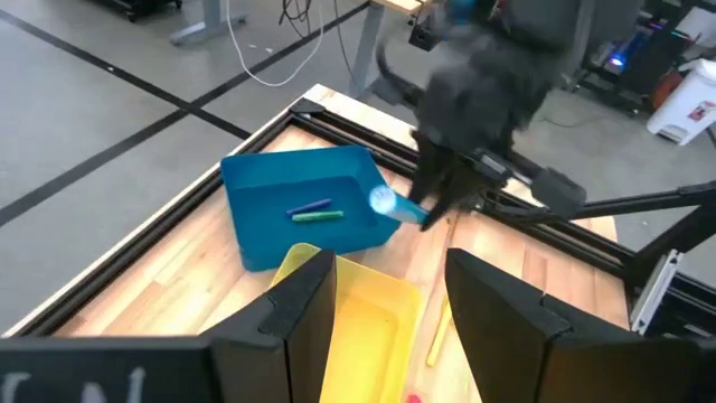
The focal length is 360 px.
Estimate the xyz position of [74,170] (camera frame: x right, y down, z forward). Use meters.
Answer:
(-1.289, -0.153, 1.610)

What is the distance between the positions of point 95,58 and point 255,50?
100.7cm

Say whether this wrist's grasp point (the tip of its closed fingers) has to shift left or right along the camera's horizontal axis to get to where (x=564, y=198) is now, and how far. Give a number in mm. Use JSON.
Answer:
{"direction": "right", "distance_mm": 126}

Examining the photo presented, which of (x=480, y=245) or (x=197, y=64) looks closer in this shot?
(x=480, y=245)

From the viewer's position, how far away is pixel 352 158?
2.221 ft

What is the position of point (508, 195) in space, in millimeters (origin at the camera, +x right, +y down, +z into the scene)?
(305, -19, 746)

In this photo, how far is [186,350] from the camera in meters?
0.035

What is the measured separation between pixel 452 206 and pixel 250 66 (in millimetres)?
2578

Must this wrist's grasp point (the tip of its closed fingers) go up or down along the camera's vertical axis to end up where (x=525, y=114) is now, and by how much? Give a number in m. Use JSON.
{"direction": "up", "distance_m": 0.083}

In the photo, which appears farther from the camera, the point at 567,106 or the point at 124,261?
the point at 567,106

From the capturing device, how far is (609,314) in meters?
0.621

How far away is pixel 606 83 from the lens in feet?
11.745

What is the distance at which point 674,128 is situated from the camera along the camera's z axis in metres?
3.219

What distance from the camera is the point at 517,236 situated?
0.695 metres

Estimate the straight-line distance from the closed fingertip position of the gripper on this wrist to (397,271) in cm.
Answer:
47.9

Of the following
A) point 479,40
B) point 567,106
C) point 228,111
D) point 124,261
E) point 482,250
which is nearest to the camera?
point 479,40

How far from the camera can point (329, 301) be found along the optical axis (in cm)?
9.2

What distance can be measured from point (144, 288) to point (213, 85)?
6.960 ft

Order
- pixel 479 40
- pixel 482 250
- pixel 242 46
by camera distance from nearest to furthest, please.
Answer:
pixel 479 40
pixel 482 250
pixel 242 46

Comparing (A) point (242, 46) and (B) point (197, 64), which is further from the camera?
(A) point (242, 46)

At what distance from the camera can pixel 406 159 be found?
0.763 meters

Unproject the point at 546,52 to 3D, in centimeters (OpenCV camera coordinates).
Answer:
(12.4, -10.2, 24.0)

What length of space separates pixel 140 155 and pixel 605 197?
2.869 m

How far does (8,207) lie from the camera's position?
1422mm

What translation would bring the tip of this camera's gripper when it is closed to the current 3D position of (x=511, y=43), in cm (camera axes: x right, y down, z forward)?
(9.4, -13.0, 13.8)

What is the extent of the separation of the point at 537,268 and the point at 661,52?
3.776m

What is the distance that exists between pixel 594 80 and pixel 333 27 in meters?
2.661
